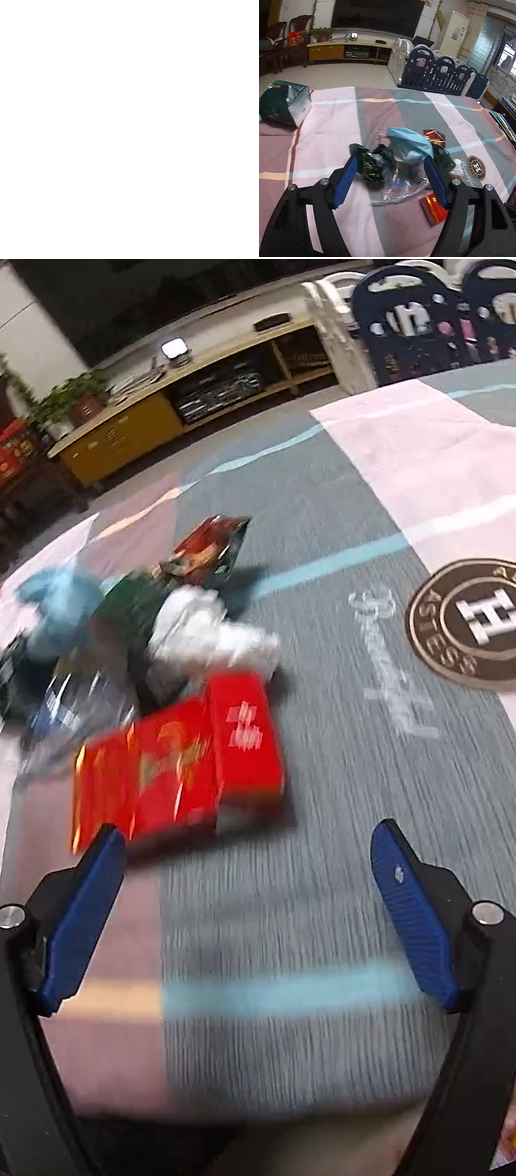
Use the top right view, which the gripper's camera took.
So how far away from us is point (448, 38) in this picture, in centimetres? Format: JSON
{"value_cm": 174.3}
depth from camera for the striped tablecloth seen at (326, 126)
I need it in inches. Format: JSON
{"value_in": 10.0}
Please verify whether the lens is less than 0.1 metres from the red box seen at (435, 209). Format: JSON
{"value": false}
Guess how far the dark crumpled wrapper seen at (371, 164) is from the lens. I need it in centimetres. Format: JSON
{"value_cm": 17.3}
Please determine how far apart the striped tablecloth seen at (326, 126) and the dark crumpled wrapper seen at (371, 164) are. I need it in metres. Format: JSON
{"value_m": 0.152}
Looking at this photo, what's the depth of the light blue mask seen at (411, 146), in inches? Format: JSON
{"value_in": 7.4}
